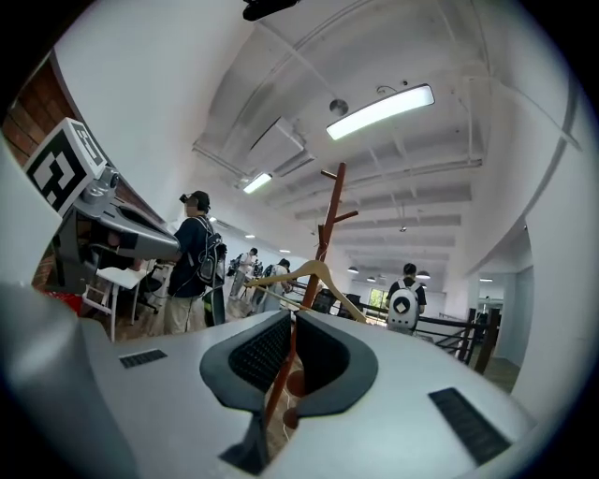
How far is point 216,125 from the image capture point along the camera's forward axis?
193.4cm

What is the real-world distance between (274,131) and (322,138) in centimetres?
96.2

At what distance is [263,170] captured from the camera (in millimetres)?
2290

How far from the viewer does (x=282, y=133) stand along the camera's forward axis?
4.890 ft

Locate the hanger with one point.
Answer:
[315,270]

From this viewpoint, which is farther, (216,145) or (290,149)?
(216,145)

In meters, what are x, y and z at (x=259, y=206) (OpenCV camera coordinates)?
(-1.346, -1.131, 4.663)

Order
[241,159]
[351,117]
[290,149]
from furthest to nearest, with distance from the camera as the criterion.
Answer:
[241,159] → [290,149] → [351,117]

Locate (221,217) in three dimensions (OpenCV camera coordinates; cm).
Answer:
(-245.7, -69.2, 411.7)

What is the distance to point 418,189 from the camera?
2538mm

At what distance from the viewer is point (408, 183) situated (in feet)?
8.268

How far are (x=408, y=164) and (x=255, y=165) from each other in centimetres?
265.2

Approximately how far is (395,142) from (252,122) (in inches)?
91.63

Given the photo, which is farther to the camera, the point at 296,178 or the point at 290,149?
the point at 296,178

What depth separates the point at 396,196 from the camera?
3.015m

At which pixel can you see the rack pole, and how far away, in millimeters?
[328, 224], 485 millimeters

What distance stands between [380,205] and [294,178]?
7.752 feet

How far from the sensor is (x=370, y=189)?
311.3cm

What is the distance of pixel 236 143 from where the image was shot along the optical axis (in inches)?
93.27
